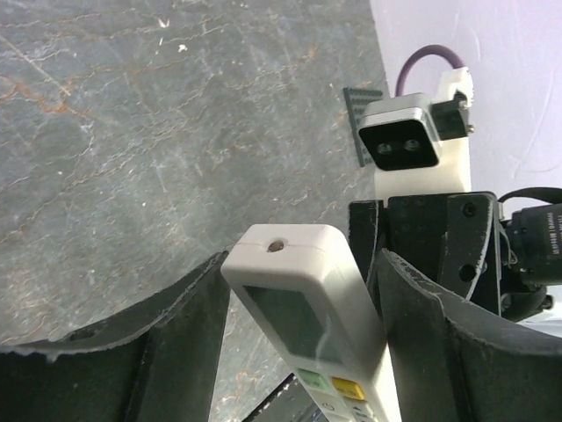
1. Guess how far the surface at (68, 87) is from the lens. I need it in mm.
roughly 277 mm
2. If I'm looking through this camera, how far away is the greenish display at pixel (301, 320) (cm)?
roughly 11.8 cm
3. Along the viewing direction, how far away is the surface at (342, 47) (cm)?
roughly 60.8 cm
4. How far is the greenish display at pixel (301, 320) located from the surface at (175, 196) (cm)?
roughly 24.1 cm
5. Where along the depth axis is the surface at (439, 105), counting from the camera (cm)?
roughly 20.7 cm
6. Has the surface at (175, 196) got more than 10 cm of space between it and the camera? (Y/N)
Y
